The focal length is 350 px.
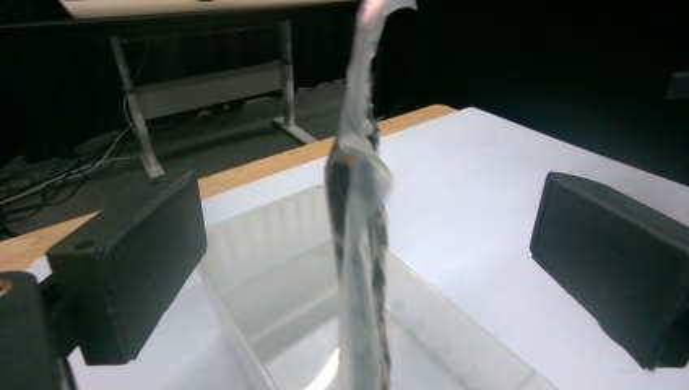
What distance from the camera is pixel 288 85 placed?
1.836 m

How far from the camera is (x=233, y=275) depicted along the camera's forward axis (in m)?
0.270

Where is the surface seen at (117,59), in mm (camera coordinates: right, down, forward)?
(-853, -512, 1316)

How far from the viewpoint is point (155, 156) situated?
5.689 ft

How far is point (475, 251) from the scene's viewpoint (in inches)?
14.76

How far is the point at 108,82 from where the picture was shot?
1.748 m

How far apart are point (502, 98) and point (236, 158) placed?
1.217 meters

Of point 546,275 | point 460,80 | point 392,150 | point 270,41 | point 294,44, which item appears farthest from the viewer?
point 294,44

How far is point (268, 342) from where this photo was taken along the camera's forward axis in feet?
0.919

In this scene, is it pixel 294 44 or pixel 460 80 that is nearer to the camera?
pixel 460 80

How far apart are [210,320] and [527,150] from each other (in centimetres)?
52.3

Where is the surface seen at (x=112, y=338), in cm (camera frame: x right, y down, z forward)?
(-4.0, 2.5, 6.1)

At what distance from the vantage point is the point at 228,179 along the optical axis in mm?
485

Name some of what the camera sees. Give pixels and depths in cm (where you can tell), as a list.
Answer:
- packet [358,202]
- tub [268,268]: 29.1 cm

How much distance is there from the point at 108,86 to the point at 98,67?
3.90 inches

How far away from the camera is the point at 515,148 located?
1.870 feet

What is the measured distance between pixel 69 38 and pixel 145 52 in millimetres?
933

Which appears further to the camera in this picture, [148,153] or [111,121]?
[111,121]
